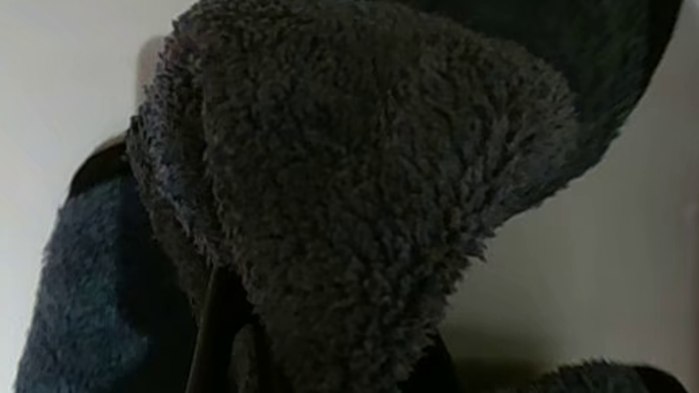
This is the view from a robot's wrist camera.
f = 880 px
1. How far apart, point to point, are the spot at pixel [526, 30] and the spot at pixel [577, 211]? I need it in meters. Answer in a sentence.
The distance of the spot at pixel [526, 30] from the spot at pixel [577, 211] is about 0.050 m.
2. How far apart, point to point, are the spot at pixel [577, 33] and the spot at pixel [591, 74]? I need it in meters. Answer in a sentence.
The distance of the spot at pixel [577, 33] from the spot at pixel [591, 74] is about 0.008 m.
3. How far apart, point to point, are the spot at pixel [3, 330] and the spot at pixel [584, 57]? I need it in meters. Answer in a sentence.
The distance of the spot at pixel [3, 330] from the spot at pixel [584, 57] is about 0.135 m.
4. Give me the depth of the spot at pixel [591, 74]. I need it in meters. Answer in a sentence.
The distance from the camera to the spot at pixel [591, 74] is 0.153 m.
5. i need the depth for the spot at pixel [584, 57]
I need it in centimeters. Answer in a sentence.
Seen from the camera, the spot at pixel [584, 57] lies at a depth of 15.1 cm.
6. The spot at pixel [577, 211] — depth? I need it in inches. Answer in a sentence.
The camera is separated from the spot at pixel [577, 211] by 7.2 in.
